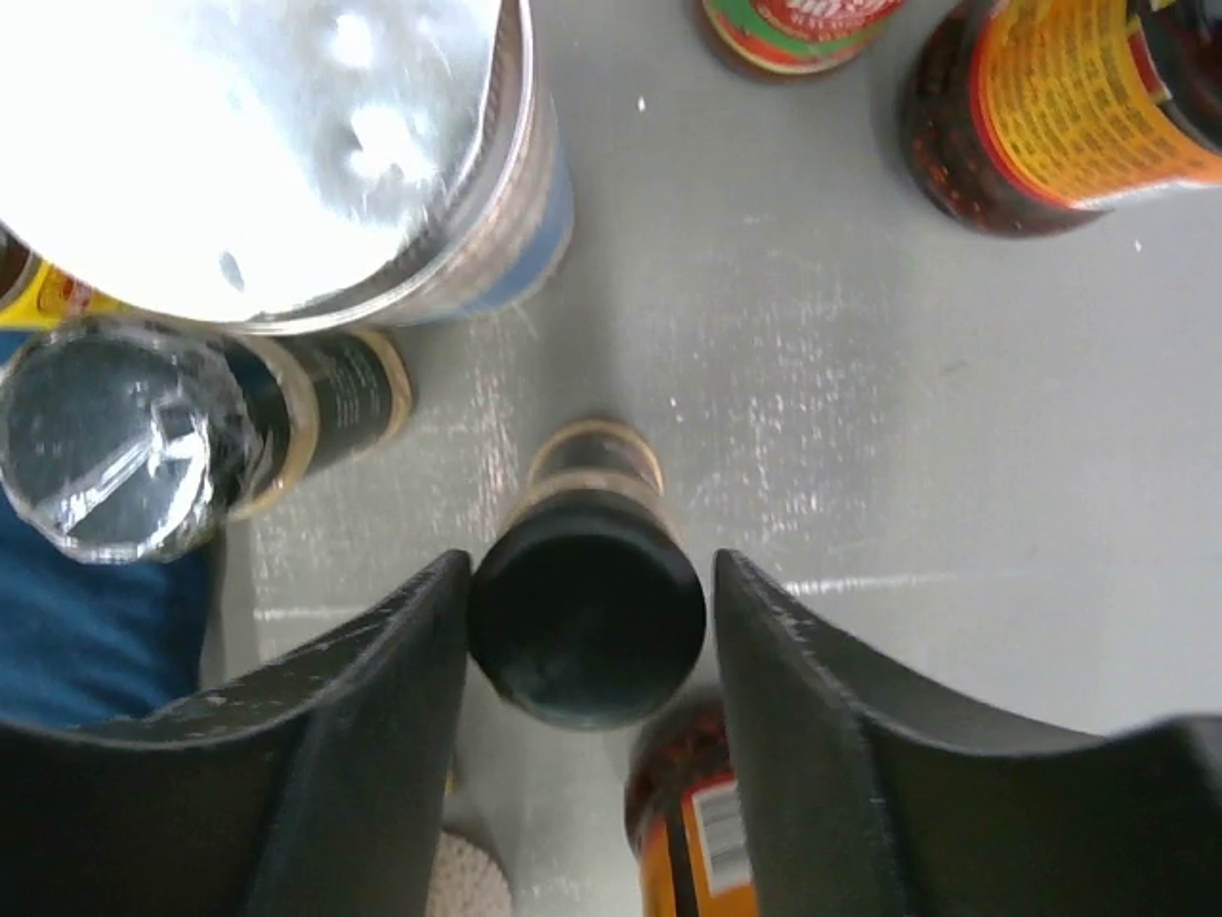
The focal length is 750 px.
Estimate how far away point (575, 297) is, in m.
0.22
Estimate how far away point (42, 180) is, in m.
0.07
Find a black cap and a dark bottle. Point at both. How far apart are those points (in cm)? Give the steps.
Black cap: pixel (128, 438), depth ~ 11.8 cm
Dark bottle: pixel (587, 597), depth ~ 12.2 cm
Gap in the image plane ~ 7.7 cm
Depth gap = 12.2 - 11.8 = 0.4 cm
Straight-line distance = sqrt(gap in the image plane**2 + depth gap**2) = sqrt(7.7**2 + 0.4**2) = 7.7 cm
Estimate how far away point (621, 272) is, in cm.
21.6
